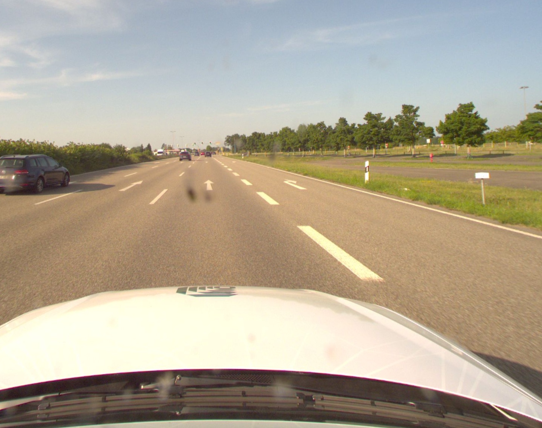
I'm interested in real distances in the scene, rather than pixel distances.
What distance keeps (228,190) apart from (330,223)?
6.90 meters

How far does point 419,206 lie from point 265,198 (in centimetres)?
417

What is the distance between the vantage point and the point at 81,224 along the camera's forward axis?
7.23m

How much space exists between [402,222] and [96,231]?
20.5 ft

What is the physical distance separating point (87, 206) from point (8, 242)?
4215mm

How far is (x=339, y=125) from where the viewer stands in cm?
7600

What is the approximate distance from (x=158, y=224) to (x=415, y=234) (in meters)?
4.87

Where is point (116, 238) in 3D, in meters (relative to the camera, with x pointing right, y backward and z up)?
(-2.73, -6.12, -0.45)

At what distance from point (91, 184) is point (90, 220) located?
946cm

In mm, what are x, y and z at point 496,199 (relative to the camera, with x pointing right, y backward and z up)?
(5945, -11335, 505)

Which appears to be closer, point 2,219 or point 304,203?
point 2,219

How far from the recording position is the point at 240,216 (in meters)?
8.58

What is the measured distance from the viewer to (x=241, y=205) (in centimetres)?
1019

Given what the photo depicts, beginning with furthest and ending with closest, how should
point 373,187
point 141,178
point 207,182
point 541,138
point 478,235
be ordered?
point 541,138 → point 141,178 → point 207,182 → point 373,187 → point 478,235

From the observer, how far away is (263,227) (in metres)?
7.43

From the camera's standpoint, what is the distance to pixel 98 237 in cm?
620

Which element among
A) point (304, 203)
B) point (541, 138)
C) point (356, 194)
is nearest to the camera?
point (304, 203)

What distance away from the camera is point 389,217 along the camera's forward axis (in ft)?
29.2

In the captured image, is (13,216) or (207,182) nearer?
(13,216)

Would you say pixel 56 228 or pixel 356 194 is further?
pixel 356 194

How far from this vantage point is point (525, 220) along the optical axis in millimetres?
8365

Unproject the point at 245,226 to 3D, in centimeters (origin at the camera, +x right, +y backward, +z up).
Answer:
(-57, -744, -24)

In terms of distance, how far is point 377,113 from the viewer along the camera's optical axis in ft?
225
